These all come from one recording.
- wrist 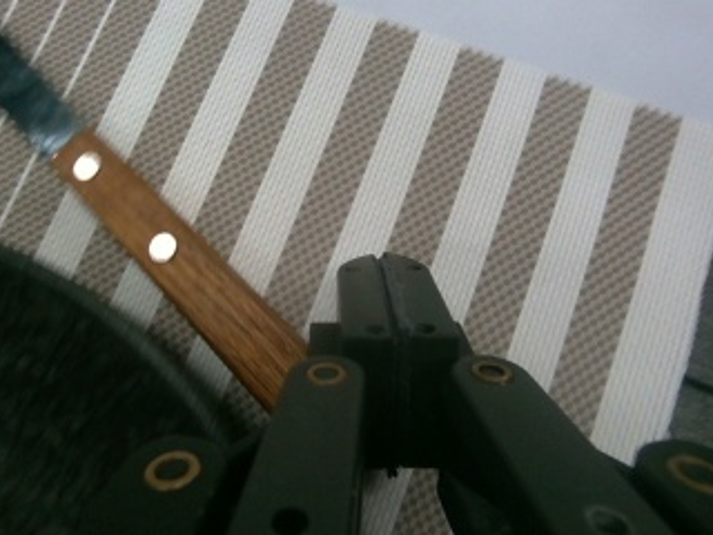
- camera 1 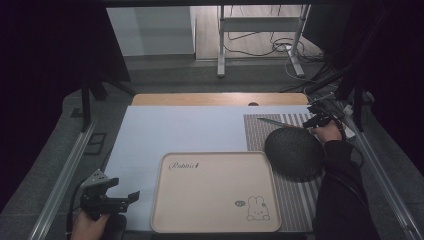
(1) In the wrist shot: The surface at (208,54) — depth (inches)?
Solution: 4.9
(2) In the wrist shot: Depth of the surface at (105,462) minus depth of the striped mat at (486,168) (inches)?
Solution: -1.1
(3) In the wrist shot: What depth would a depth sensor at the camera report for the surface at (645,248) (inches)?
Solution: 4.5
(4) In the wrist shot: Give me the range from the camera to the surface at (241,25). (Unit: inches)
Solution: 4.9
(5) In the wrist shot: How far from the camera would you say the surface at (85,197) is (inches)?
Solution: 4.1
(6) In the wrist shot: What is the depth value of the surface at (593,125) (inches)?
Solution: 4.8
